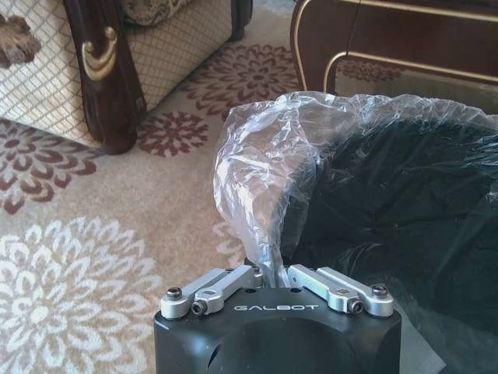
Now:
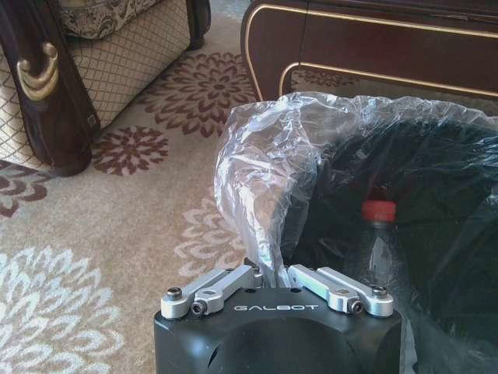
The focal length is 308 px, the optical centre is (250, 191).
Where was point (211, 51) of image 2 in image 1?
[251, 42]
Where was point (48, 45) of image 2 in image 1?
[109, 29]
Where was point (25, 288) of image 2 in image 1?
[77, 252]
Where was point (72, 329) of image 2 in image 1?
[119, 292]
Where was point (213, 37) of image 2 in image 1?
[254, 29]
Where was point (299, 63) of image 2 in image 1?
[346, 53]
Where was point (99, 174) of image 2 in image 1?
[143, 154]
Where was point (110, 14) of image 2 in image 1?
[165, 2]
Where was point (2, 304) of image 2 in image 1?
[58, 264]
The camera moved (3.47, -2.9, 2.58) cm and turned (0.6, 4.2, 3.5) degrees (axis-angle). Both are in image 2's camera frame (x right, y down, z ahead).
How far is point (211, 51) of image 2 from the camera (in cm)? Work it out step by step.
Match in image 1: (251, 42)
Lens distortion: small
Without the rotation = (251, 42) rotated by (-0.6, -4.2, -3.5) degrees = (219, 46)
Parallax in x = 219 − 211 = 8 px, too small to triangulate
Estimated depth ≈ 133.3 cm
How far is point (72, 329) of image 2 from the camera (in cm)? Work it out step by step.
Match in image 1: (119, 292)
Lens distortion: small
Without the rotation = (119, 292) rotated by (-0.6, -4.2, -3.5) degrees = (98, 308)
Parallax in x = 98 − 72 = 26 px
Pixels from centre = 98 − 250 = -152 px
Depth = (focal length × move right − pixels from centre × move ahead) ÷ parallax = (308 × 3.47 − (-152) × 2.58) ÷ 26 = (1068.76 − (-392.16)) ÷ 26 = 1460.92 ÷ 26 = 56.2 cm
